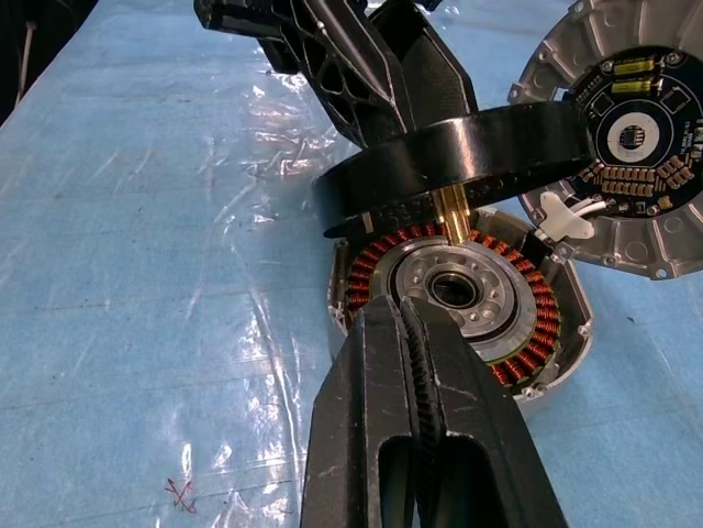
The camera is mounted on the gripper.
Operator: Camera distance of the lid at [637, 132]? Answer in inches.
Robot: 5.3
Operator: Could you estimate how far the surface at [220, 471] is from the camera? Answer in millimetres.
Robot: 142
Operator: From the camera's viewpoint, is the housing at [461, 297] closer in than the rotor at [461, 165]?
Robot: Nope.
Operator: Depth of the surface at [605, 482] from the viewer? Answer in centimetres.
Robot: 14.3
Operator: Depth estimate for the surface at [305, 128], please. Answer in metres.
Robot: 0.290
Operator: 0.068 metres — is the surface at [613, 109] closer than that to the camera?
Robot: Nope.
